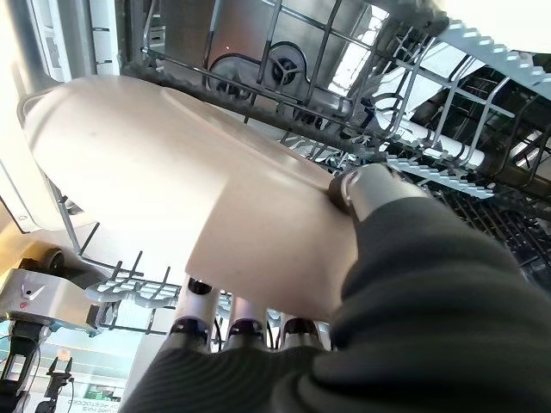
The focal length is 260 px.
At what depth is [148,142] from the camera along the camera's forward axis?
0.291ft

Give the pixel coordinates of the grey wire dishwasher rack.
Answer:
(413, 113)

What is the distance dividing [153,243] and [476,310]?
3.64 inches

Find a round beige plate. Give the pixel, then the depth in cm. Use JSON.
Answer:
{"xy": [173, 172], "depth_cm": 8.9}

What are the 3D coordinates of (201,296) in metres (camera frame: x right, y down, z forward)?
(-0.029, 0.036, 0.109)

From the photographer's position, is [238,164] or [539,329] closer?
[539,329]

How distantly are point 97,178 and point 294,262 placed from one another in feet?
0.247

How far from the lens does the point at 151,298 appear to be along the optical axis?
0.790 feet

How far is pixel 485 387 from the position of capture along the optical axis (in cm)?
3.6

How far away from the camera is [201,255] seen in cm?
9.5

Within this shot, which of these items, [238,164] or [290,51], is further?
[290,51]

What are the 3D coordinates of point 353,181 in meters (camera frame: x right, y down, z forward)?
(0.027, -0.009, 0.085)

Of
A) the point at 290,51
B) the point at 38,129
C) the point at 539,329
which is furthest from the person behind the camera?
the point at 290,51

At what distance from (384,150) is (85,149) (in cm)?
21.5

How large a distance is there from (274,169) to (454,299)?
6.9 centimetres

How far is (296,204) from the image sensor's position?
0.094m

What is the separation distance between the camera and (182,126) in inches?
3.71

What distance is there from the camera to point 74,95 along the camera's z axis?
0.090 m

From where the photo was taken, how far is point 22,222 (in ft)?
0.940
